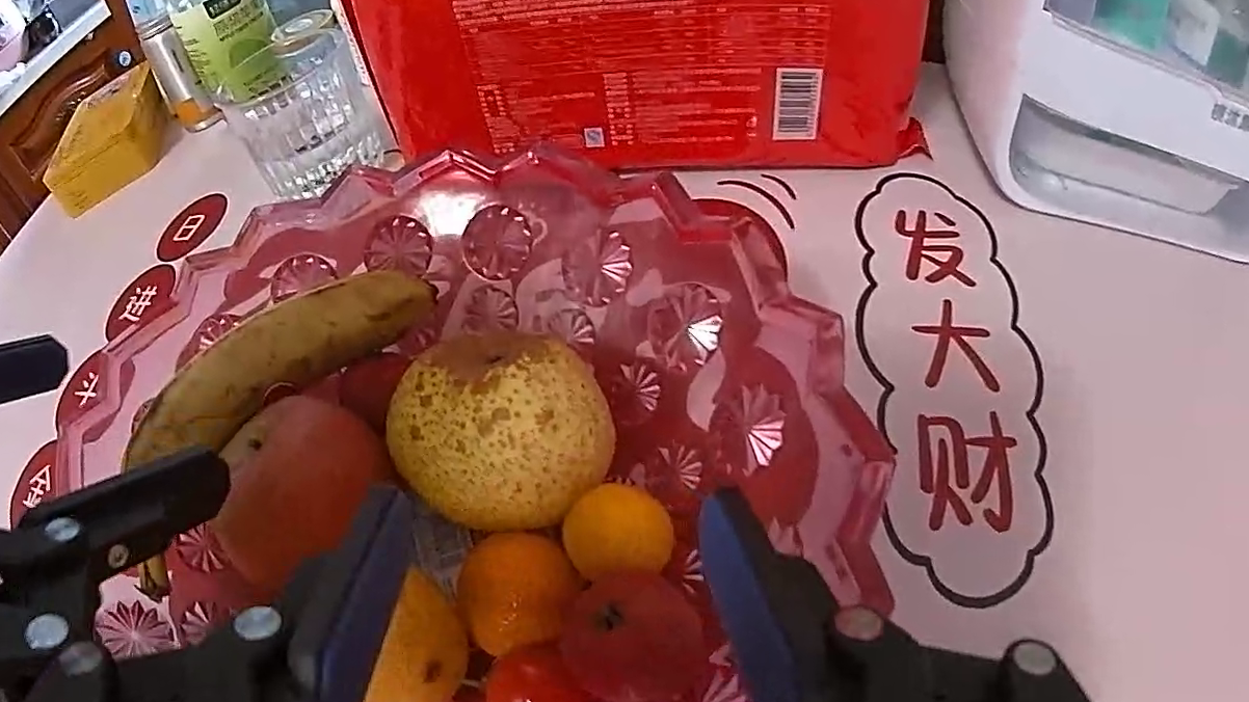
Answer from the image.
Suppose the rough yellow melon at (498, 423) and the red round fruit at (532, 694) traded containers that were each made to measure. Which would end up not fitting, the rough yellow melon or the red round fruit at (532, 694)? The rough yellow melon
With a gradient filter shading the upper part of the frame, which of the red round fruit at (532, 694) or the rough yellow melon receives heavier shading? The rough yellow melon
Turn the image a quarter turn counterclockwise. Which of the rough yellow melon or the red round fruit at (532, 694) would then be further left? The rough yellow melon
